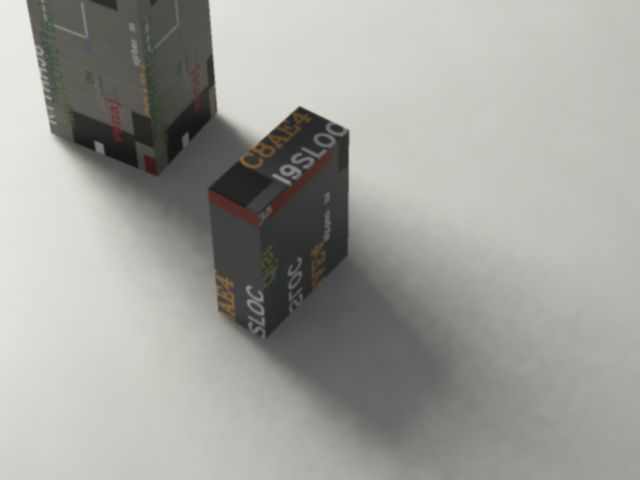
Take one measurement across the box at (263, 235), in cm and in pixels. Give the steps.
True span: about 9.1 cm
Opposite edges: (216, 283), (348, 151)
Apparent span = sqrt((348 - 216)^2 + (283 - 151)^2) = 187 px
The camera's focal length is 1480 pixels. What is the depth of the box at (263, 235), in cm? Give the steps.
Depth = focal length * true span / apparent span = 1480 * 9.1 / 187 = 72.0 cm
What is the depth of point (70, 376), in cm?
71.7
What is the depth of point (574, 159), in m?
0.820
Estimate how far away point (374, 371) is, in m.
0.718
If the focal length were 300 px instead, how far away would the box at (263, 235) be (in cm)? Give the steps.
Depth = focal length * true span / apparent span = 300 * 9.1 / 187 = 14.6 cm
